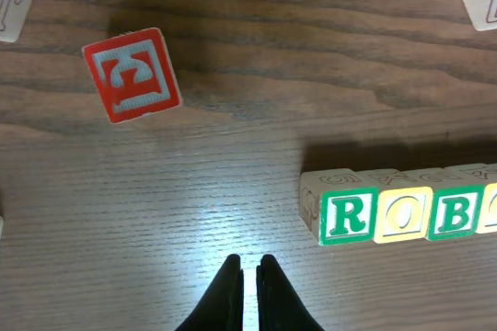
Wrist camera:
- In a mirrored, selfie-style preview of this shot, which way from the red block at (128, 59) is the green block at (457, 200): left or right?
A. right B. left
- B
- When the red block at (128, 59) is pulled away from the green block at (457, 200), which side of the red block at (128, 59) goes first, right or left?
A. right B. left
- B
